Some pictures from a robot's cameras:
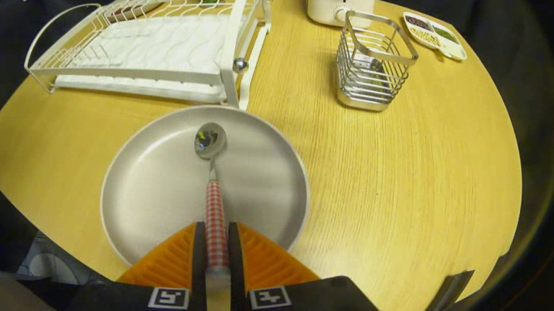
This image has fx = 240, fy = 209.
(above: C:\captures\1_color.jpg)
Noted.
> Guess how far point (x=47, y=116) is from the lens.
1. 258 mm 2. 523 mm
1
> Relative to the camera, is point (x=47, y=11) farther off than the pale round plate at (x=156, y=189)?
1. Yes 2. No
1
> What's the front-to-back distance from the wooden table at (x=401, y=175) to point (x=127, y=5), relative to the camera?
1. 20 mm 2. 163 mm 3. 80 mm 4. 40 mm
3
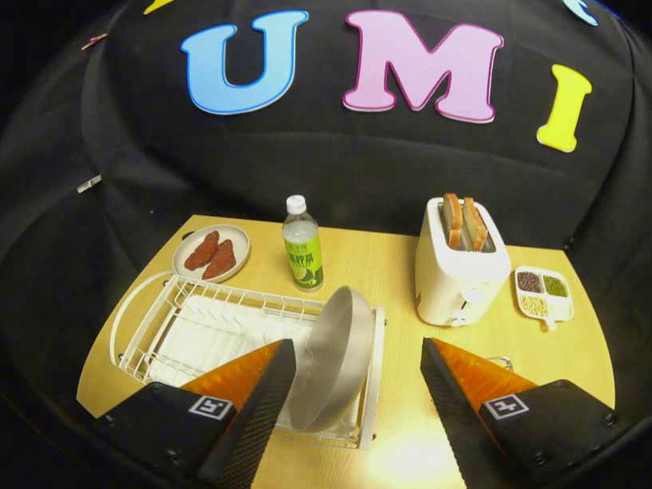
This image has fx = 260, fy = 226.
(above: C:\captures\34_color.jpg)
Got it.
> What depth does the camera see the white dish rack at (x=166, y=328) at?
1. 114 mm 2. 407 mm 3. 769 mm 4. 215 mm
2
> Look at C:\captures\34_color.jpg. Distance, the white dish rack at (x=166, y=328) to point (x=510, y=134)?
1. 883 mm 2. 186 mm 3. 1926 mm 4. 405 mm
1
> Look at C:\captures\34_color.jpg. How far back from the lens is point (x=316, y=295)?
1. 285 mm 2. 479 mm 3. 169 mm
2
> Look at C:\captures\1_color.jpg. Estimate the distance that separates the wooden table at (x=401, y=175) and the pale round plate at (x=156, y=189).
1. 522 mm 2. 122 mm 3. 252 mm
3
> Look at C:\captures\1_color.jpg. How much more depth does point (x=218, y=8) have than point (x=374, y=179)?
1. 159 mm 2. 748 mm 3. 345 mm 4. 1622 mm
1
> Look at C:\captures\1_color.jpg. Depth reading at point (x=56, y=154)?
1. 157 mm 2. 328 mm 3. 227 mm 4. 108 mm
3
